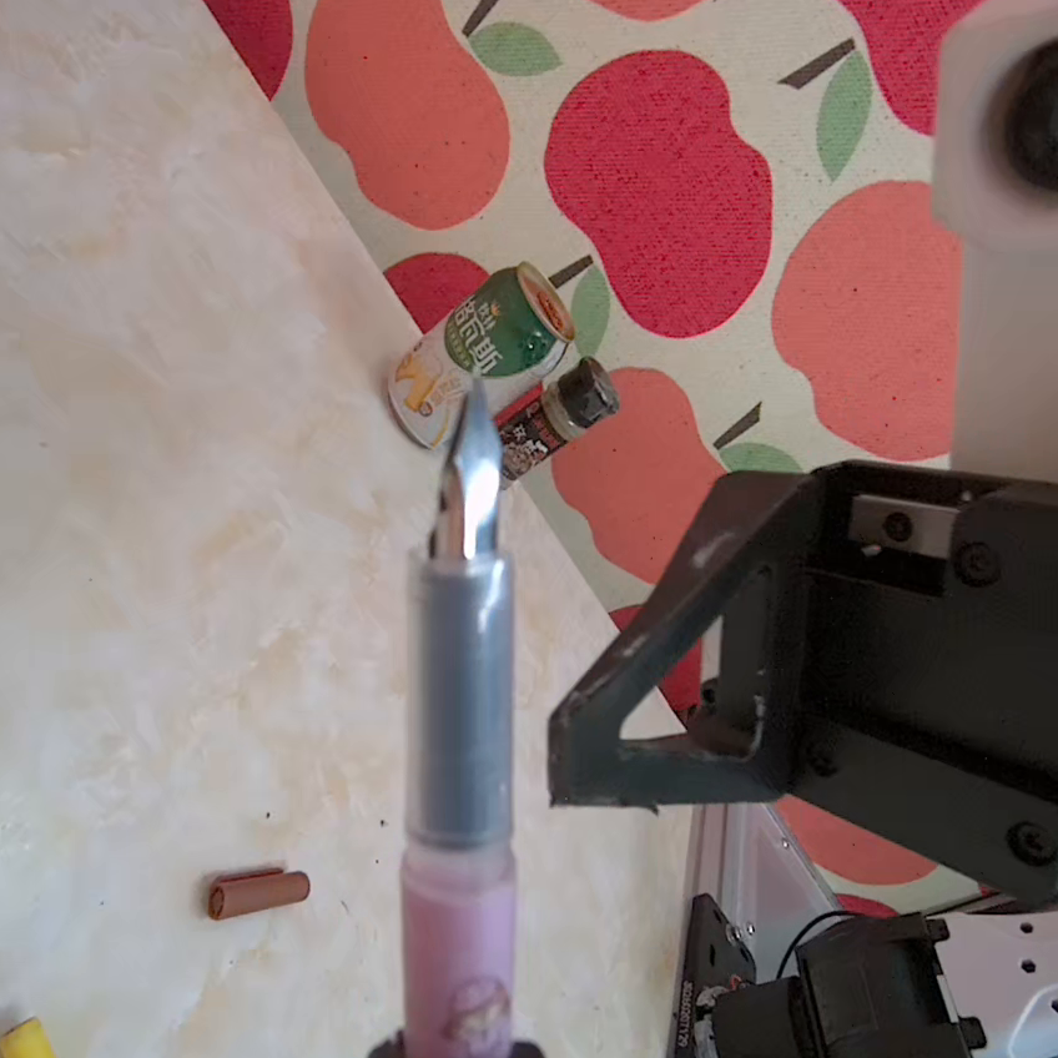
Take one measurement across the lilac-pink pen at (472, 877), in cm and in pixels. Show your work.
Real span ≈ 1.1 cm
Endpoints: (401, 877), (514, 877)
Span in the image = 514 - 401 = 113 px
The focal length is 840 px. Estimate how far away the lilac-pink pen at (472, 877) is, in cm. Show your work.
Distance = focal length · real span / span in the image = 840 · 1.1 / 113 = 8.2 cm
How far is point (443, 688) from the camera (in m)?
0.077
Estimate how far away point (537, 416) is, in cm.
57.5
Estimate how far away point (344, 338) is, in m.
0.539
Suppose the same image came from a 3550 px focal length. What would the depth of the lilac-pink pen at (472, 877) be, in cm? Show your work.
Distance = focal length · real span / span in the image = 3550 · 1.1 / 113 = 34.6 cm
